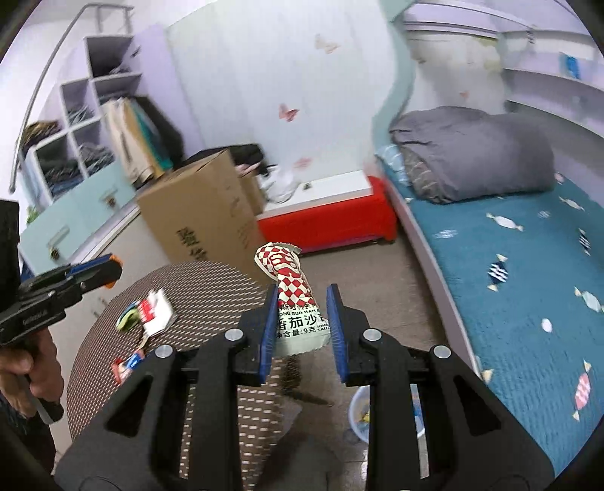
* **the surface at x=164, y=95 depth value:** 1180 mm
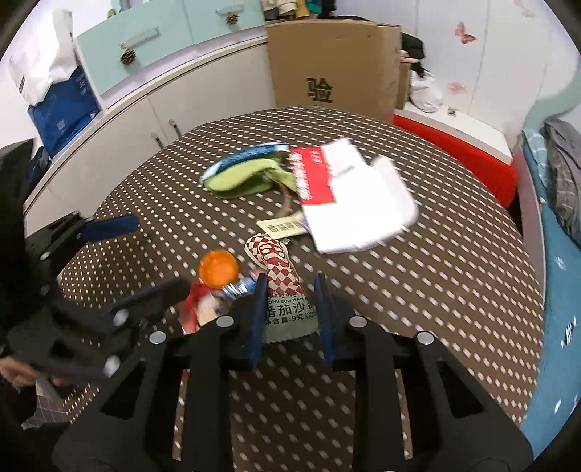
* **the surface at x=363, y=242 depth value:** 158 mm
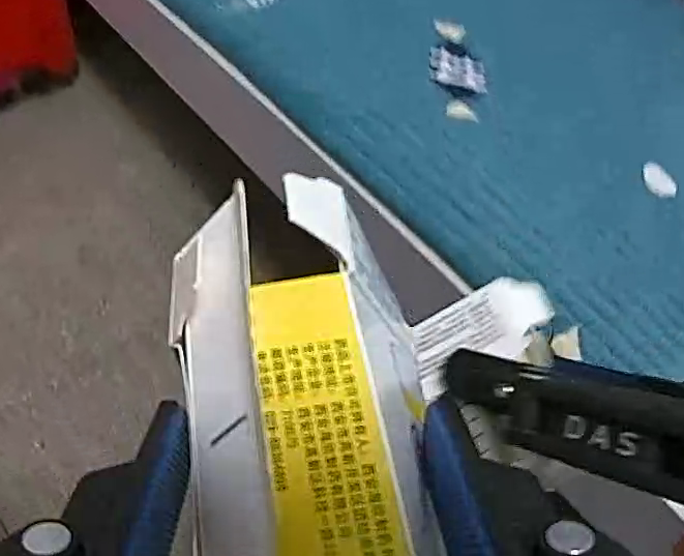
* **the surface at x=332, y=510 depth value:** 98 mm
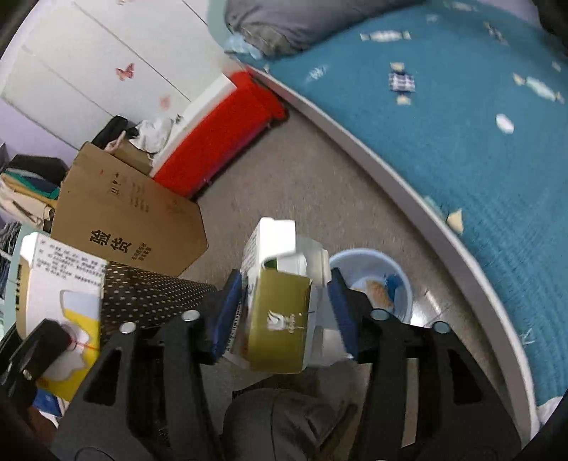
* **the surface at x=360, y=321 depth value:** 73 mm
